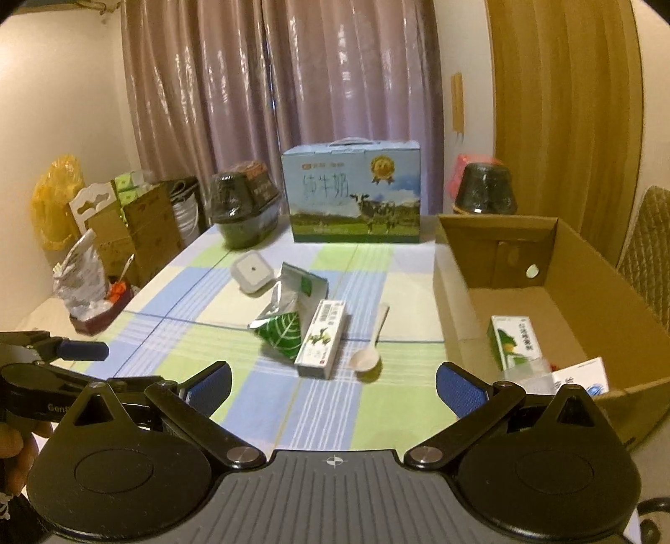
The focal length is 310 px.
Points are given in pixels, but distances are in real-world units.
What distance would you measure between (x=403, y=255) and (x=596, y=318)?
0.38 meters

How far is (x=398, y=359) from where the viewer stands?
0.38 metres

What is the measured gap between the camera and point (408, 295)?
49.0 cm

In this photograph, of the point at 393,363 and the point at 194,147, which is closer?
the point at 393,363

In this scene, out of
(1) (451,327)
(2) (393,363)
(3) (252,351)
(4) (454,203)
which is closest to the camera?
(1) (451,327)

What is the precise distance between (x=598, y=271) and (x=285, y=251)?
0.57 meters

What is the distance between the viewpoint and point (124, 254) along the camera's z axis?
1.10 m

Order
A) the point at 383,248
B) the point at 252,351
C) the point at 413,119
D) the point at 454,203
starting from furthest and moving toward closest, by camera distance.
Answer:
the point at 413,119, the point at 383,248, the point at 454,203, the point at 252,351

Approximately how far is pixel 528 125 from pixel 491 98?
0.365 feet

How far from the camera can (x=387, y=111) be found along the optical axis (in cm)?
131.6

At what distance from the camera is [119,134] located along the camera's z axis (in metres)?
1.50

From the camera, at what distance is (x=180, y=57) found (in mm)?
1229

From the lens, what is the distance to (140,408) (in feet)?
0.24

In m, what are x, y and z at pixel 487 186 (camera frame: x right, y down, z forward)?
(0.273, -0.184, 0.492)

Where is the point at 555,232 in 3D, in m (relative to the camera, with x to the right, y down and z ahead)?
(0.351, -0.089, 0.401)

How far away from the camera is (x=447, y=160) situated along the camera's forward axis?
125.3 centimetres

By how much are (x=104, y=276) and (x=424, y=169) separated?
5.020 ft

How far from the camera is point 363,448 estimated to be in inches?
11.05

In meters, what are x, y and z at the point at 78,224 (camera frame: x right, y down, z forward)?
(-1.198, -0.301, 1.075)

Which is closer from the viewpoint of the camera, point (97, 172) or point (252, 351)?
point (252, 351)

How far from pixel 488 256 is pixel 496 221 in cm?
5.9

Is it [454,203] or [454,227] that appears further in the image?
[454,203]

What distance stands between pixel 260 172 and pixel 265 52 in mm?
1054
